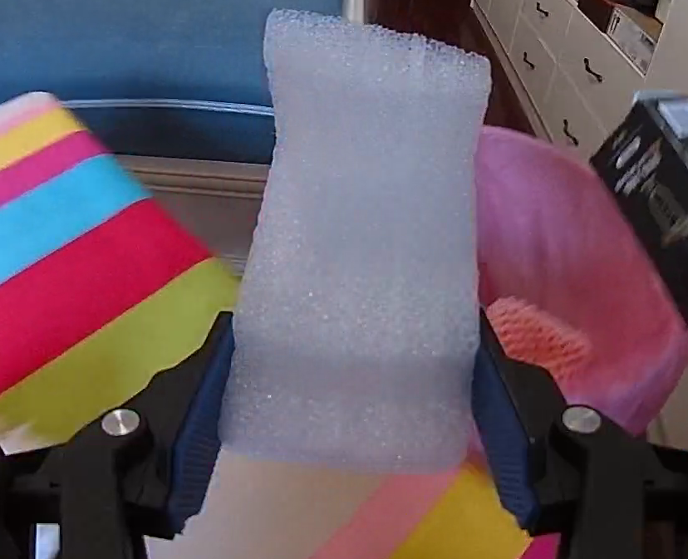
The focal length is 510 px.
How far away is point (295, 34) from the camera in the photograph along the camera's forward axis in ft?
0.333

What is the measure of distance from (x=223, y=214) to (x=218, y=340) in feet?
2.510

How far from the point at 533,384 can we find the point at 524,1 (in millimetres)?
2066

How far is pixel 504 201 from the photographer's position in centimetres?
38.3

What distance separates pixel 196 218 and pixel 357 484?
2.358ft

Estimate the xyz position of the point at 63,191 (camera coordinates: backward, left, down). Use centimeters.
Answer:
(-29.9, 18.5, -5.2)

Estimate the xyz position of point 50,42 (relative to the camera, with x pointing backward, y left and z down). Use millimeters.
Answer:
(-715, 518, -388)

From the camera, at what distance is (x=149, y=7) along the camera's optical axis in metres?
0.826

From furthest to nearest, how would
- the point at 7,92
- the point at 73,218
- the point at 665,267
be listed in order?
the point at 7,92 > the point at 73,218 > the point at 665,267

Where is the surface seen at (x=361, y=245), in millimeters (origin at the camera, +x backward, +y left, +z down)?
(-109, -4, -7)

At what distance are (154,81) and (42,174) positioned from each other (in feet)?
1.479

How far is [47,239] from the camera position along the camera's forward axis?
27.2 centimetres

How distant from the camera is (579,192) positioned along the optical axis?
345 millimetres

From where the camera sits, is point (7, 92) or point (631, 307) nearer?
point (631, 307)

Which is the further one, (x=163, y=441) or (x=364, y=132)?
(x=364, y=132)

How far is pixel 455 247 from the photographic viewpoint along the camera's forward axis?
0.374 feet

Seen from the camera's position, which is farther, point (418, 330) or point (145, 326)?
point (145, 326)

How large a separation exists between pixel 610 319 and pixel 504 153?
0.478 ft

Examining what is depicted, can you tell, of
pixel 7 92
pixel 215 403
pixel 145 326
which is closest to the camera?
pixel 215 403

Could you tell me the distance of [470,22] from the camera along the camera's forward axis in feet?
8.318

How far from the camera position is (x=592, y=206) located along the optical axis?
340 millimetres

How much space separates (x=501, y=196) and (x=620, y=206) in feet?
0.681

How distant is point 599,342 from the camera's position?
34.0 cm
